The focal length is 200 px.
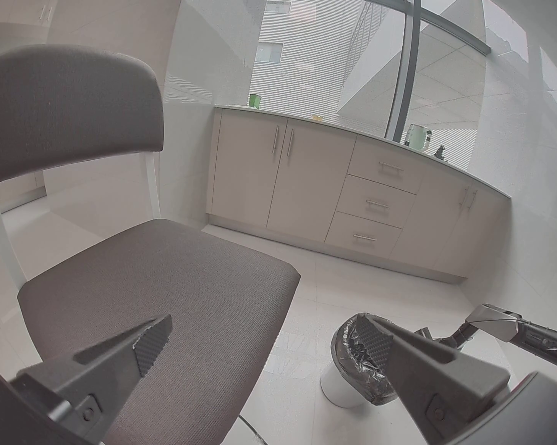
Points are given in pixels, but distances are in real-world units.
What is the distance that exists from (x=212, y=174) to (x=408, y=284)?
147.6 cm

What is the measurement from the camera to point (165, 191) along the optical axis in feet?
2.52

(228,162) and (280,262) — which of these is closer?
(280,262)

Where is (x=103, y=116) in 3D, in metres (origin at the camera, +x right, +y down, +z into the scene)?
(-0.298, -0.184, 0.235)

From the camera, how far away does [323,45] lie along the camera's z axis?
3.936 ft

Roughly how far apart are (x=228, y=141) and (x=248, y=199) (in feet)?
1.20

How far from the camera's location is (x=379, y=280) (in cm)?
117.4

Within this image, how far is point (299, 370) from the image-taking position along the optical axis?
0.59 meters

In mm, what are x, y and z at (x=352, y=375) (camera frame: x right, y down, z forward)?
(183, 362, 386)

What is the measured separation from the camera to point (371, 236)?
1170mm

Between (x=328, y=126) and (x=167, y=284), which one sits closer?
(x=167, y=284)

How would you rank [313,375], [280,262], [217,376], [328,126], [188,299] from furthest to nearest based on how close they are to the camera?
[328,126]
[313,375]
[280,262]
[188,299]
[217,376]

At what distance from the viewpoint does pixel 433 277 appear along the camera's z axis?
1272 mm

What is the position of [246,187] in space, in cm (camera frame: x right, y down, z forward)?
(-19.1, -20.7, 115.7)

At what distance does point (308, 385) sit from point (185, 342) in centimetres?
57.3

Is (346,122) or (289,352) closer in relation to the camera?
(289,352)

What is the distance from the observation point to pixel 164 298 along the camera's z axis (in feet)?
0.77

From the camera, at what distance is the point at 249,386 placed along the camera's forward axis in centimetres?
17.6

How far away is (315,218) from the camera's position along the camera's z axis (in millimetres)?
1175

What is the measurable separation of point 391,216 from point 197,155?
45.40 inches

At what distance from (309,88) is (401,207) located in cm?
109.8

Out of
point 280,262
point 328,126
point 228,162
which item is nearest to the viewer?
point 280,262

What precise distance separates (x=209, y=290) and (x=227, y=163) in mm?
974
